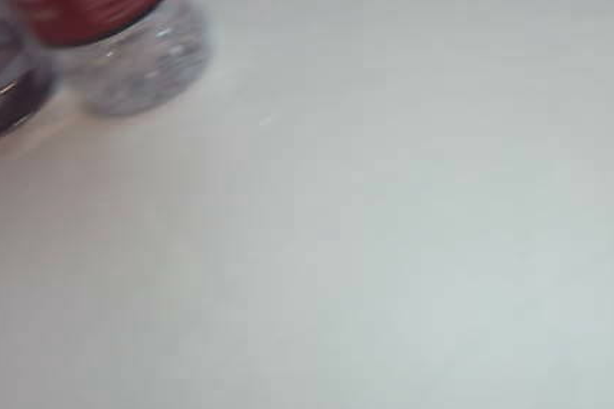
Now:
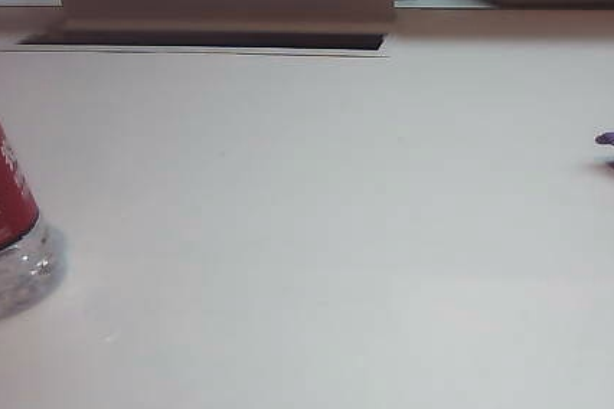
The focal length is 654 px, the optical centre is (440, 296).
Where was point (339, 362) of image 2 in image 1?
[539, 130]
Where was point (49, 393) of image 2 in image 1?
[213, 183]
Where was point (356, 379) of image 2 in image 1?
[564, 149]
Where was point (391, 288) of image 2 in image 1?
[597, 34]
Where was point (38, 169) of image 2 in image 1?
out of view
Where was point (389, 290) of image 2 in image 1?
[595, 36]
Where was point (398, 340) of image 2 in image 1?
out of view
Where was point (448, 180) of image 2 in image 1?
out of view
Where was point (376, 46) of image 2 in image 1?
out of view
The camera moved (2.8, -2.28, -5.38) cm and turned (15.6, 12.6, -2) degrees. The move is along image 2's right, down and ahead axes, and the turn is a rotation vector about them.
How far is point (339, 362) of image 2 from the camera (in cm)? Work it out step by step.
In image 1: (539, 130)
Lens distortion: small
Without the rotation = (539, 130) rotated by (-15.6, -12.6, 2) degrees = (395, 314)
Disparity in x = 395 − 339 = 56 px
Pixels from centre = 395 − 440 = -45 px
Depth = (focal length × move right − pixels from centre × move ahead) ÷ disparity = (654 × 2.8 − (-45) × (-5.38)) ÷ 56 = (1831.2 − 242.1) ÷ 56 = 1589.1 ÷ 56 = 28.4 cm
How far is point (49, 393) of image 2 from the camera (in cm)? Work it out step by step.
In image 1: (213, 183)
Lens distortion: small
Without the rotation = (213, 183) rotated by (-15.6, -12.6, 2) degrees = (40, 349)
Disparity in y = 349 − 393 = -44 px
Pixels from centre = 349 − 296 = 53 px
Depth = (focal length × move down − pixels from centre × move ahead) ÷ disparity = (654 × (-2.28) − 53 × (-5.38)) ÷ (-44) = (-1491.12 − (-285.14)) ÷ (-44) = -1205.98 ÷ (-44) = 27.4 cm
